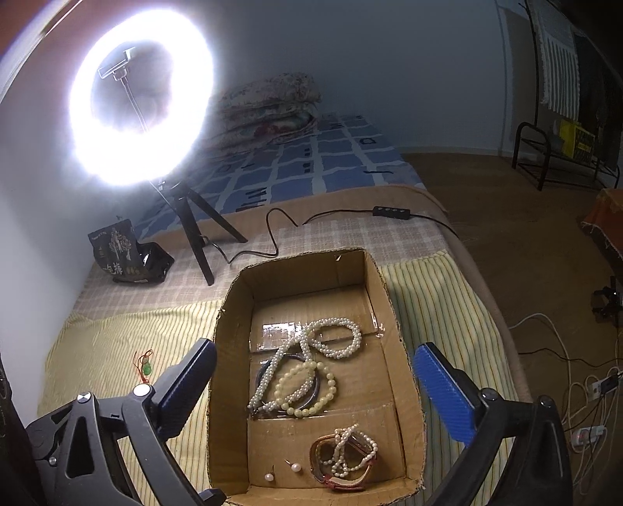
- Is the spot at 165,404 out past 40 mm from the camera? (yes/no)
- Yes.
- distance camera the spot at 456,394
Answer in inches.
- 2.7 in.
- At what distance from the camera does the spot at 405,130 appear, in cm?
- 134.2 cm.
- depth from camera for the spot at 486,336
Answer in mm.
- 216 mm.
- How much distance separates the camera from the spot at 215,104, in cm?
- 79.6 cm.
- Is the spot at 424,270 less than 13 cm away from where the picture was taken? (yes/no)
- No.
